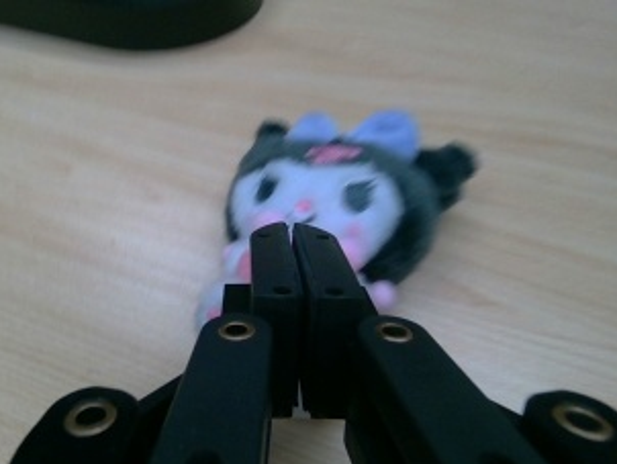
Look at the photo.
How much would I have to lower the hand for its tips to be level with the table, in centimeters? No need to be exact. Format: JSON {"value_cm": 6}
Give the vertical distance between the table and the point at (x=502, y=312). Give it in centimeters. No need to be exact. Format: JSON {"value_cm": 0}
